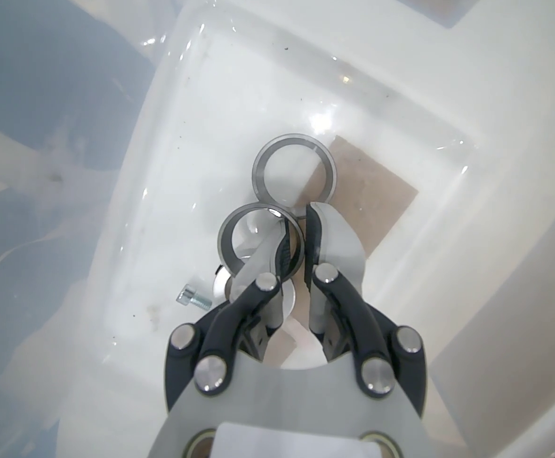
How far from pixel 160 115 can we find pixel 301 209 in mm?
97

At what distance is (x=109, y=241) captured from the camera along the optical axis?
15.3 cm

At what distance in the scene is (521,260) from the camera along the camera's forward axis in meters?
0.134

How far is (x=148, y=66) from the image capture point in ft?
0.378

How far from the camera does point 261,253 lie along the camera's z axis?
10.2 centimetres

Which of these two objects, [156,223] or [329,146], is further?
[156,223]

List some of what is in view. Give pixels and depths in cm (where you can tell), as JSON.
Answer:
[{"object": "clear plastic bin", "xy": [407, 138]}, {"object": "small bolt", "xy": [193, 297], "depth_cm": 15.7}, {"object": "dark metal ring", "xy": [228, 240]}]

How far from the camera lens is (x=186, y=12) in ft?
0.347

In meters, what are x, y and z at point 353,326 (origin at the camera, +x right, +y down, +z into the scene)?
(0.024, 0.030, 0.068)

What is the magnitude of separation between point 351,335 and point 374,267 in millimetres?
89

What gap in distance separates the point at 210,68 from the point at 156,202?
0.083m

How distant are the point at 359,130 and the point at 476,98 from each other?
0.064m

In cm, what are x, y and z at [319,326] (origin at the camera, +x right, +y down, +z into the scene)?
(1.8, 3.9, 9.0)

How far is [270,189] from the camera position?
0.440 ft

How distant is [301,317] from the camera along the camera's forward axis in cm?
16.1

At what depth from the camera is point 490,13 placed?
9.2 centimetres

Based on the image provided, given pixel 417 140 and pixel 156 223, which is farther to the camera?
pixel 156 223

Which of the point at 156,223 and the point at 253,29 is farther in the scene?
the point at 156,223
